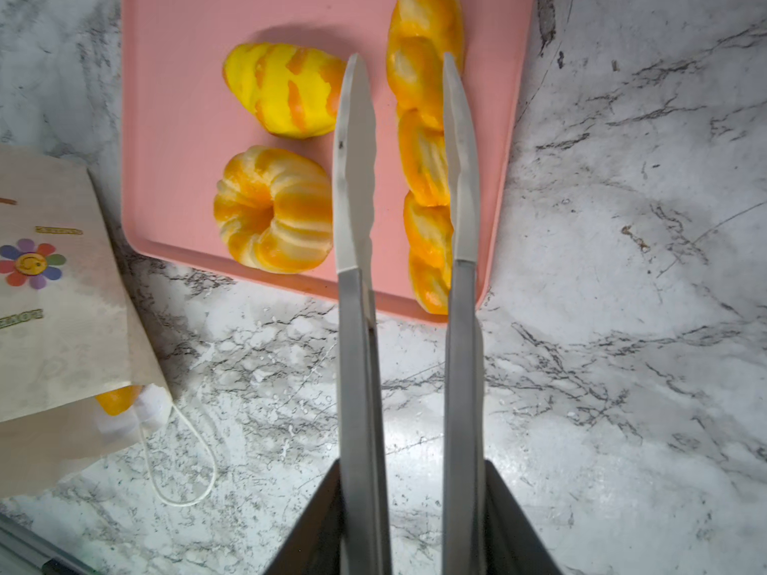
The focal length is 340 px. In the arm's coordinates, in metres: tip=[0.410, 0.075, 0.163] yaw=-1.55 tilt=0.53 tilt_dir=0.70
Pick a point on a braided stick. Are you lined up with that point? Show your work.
Braided stick: at (420, 153)
Where the gripper would land: (412, 480)
Offset right in the picture ≈ -0.037 m (as if seen from straight overhead; perspective puts the point's pixel right of the landing spot)
Offset up in the picture ≈ 0.120 m
Picture right, in the arm's axes = (cos(yaw), sin(yaw)) = (cos(-1.55), sin(-1.55)) = (0.021, -1.000)
Picture up, in the arm's axes = (-sin(yaw), cos(yaw)) = (1.000, 0.021)
Move = offset right × picture right + offset up × picture up = -0.037 × (0.021, -1.000) + 0.120 × (1.000, 0.021) = (0.119, 0.040) m
Goal = tip + move = (0.410, 0.075) + (0.119, 0.040) = (0.529, 0.115) m
Length of the move = √(0.119² + 0.040²) = 0.126 m
Lined up (within 0.02 m)? 0.126 ≥ 0.02, so no
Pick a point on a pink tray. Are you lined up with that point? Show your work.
Pink tray: at (170, 127)
Where the gripper would land: (412, 480)
Offset right in the picture ≈ -0.304 m
Offset up in the picture ≈ 0.181 m
Picture right, in the arm's axes = (cos(yaw), sin(yaw)) = (cos(-1.55), sin(-1.55)) = (0.021, -1.000)
Picture up, in the arm's axes = (-sin(yaw), cos(yaw)) = (1.000, 0.021)
Move = offset right × picture right + offset up × picture up = -0.304 × (0.021, -1.000) + 0.181 × (1.000, 0.021) = (0.175, 0.308) m
Goal = tip + move = (0.410, 0.075) + (0.175, 0.308) = (0.585, 0.383) m
Length of the move = √(0.175² + 0.308²) = 0.354 m
Lined up (within 0.02 m)? 0.354 ≥ 0.02, so no
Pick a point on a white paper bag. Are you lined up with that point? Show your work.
White paper bag: at (24, 310)
Where the gripper would land: (412, 480)
Offset right in the picture ≈ -0.366 m
Offset up in the picture ≈ 0.022 m
Picture right, in the arm's axes = (cos(yaw), sin(yaw)) = (cos(-1.55), sin(-1.55)) = (0.021, -1.000)
Picture up, in the arm's axes = (-sin(yaw), cos(yaw)) = (1.000, 0.021)
Move = offset right × picture right + offset up × picture up = -0.366 × (0.021, -1.000) + 0.022 × (1.000, 0.021) = (0.014, 0.366) m
Goal = tip + move = (0.410, 0.075) + (0.014, 0.366) = (0.424, 0.441) m
Length of the move = √(0.014² + 0.366²) = 0.366 m
Lined up (within 0.02 m)? 0.366 ≥ 0.02, so no
